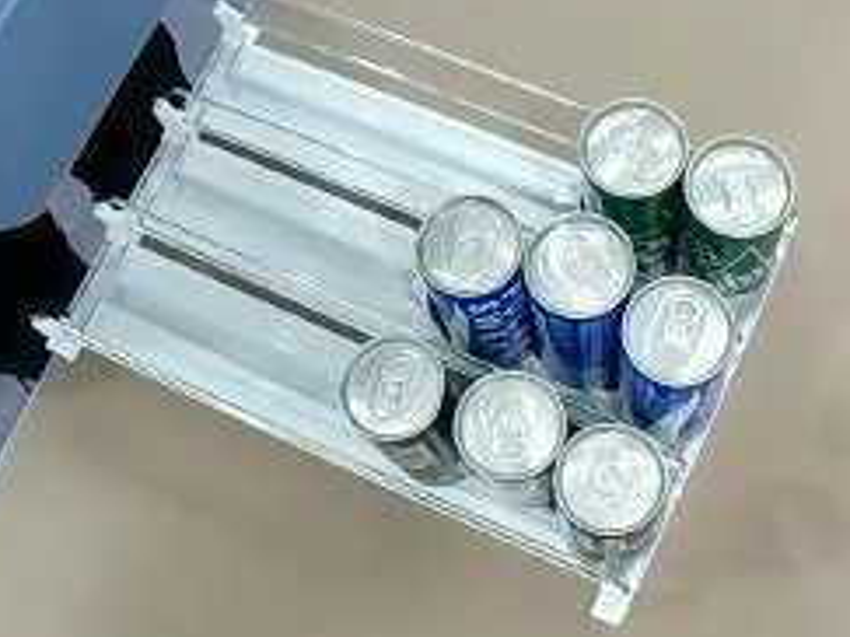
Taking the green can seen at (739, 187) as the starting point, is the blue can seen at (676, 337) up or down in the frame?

down

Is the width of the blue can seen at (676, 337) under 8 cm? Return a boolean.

true

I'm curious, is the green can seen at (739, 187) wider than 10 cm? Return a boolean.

false

